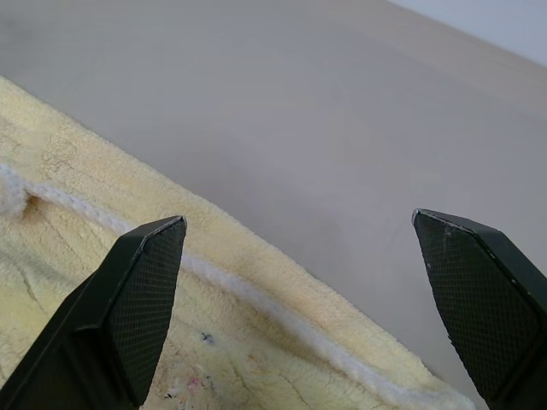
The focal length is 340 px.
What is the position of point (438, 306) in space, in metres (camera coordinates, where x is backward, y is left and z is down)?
(-0.088, -0.045, 0.027)

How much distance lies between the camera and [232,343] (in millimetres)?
141

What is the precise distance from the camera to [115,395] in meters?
0.064

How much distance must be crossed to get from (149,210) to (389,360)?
5.27 inches

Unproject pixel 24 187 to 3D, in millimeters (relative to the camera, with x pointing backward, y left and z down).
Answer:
(-174, 128, -9)

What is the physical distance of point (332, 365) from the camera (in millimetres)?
135

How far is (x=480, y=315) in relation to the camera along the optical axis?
0.071 metres

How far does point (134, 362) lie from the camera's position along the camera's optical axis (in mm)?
67

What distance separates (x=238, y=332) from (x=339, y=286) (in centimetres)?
5.5

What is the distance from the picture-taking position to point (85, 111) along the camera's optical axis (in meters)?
0.233

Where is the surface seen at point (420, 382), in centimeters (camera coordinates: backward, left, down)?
(-13.7, -6.2, 7.3)

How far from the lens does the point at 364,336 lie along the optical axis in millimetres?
143

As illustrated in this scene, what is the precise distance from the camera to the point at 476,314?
7.2 centimetres

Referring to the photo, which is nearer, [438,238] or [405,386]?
[438,238]

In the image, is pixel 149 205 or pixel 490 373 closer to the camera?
pixel 490 373

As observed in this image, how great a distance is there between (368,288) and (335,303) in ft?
0.083

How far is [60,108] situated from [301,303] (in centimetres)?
21.0

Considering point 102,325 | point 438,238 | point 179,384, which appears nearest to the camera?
point 102,325

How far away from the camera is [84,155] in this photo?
0.646 feet

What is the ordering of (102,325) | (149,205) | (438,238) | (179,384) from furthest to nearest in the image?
(149,205) → (179,384) → (438,238) → (102,325)

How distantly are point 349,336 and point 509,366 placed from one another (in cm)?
8.4

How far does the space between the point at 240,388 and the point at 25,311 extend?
0.309 feet

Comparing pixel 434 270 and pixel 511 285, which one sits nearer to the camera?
pixel 511 285
